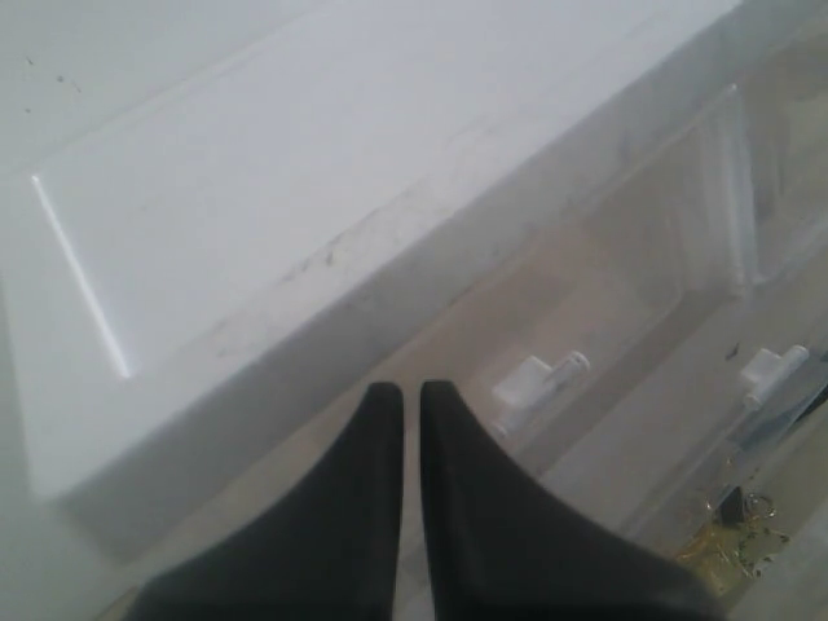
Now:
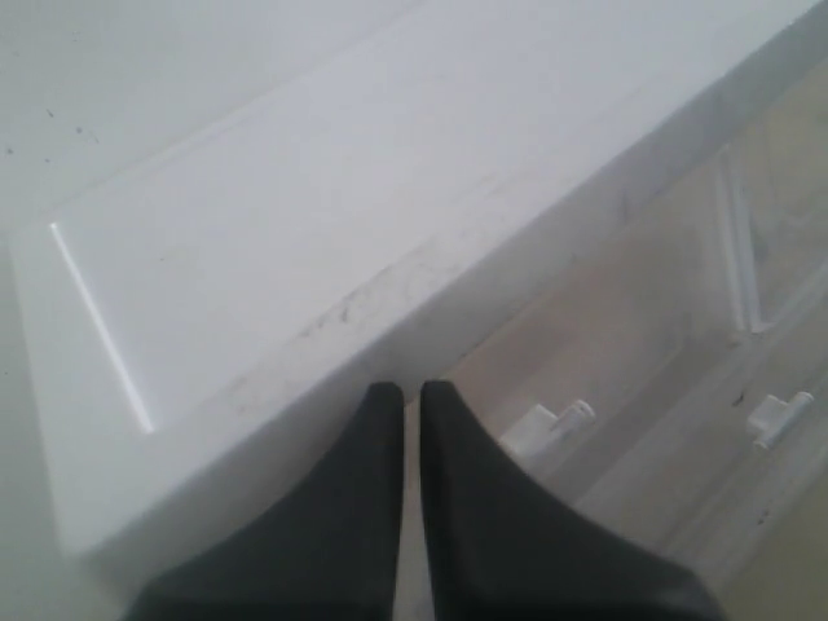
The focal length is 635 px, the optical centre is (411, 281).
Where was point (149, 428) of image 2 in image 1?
[127, 373]
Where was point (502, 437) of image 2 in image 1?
[496, 389]
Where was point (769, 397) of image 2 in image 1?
[762, 351]
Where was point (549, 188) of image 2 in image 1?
[545, 127]
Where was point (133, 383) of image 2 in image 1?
[113, 330]
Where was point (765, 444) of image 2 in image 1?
[757, 398]
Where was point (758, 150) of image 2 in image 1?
[763, 95]
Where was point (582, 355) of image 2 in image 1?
[577, 305]
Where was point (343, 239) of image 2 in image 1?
[331, 187]
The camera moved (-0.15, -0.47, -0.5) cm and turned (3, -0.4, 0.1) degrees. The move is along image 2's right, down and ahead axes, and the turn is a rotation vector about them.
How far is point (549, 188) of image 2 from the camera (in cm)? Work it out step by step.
In image 1: (545, 127)
Lens distortion: small
Corrected for the turn = (545, 127) rotated by (-3, 0.4, -0.1) degrees = (548, 161)
Parallax in y = 161 − 188 = -27 px
Pixels from centre = 161 − 281 = -120 px
Depth = (focal length × move down − pixels from centre × move ahead) ÷ parallax = (635 × (-0.47) − (-120) × (-0.5)) ÷ (-27) = (-298.45 − 60) ÷ (-27) = -358.45 ÷ (-27) = 13.3 cm
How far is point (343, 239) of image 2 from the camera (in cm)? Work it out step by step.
In image 1: (331, 187)
Lens distortion: small
Corrected for the turn = (331, 187) rotated by (-3, 0.4, -0.1) degrees = (336, 221)
Parallax in y = 221 − 239 = -18 px
Pixels from centre = 221 − 281 = -60 px
Depth = (focal length × move down − pixels from centre × move ahead) ÷ parallax = (635 × (-0.47) − (-60) × (-0.5)) ÷ (-18) = (-298.45 − 30) ÷ (-18) = -328.45 ÷ (-18) = 18.2 cm
